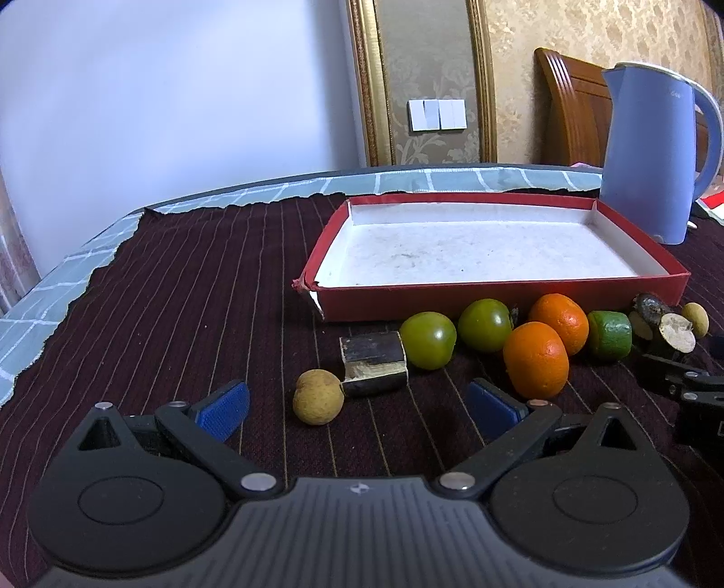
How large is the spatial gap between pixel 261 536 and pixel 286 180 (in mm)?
706

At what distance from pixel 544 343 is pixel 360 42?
86.5 cm

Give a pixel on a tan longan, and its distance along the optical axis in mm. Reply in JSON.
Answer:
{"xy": [318, 397], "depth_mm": 166}

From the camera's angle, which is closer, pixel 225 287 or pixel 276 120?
pixel 225 287

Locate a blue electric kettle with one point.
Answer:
[652,154]

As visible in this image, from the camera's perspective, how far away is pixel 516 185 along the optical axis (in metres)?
0.51

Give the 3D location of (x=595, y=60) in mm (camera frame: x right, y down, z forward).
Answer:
(931, -946, 821)

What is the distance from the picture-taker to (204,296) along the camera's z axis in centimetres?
30.4

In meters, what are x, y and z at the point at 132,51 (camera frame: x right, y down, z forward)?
(-0.666, -0.734, 0.617)

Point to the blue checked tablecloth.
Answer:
(54,290)

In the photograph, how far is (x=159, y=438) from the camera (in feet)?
0.27

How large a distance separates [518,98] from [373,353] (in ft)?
3.68

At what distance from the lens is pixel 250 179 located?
0.92 meters

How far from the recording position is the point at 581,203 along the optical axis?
34.1 cm

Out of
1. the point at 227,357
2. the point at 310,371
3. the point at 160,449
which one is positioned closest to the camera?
the point at 160,449

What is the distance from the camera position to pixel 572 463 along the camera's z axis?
5.7 cm

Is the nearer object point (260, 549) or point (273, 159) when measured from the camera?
point (260, 549)

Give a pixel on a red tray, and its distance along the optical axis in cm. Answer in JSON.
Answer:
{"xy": [483, 290], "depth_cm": 20.7}

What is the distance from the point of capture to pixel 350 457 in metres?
0.15

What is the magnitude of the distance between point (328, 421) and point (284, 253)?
229 mm

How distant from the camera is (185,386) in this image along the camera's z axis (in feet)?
0.67
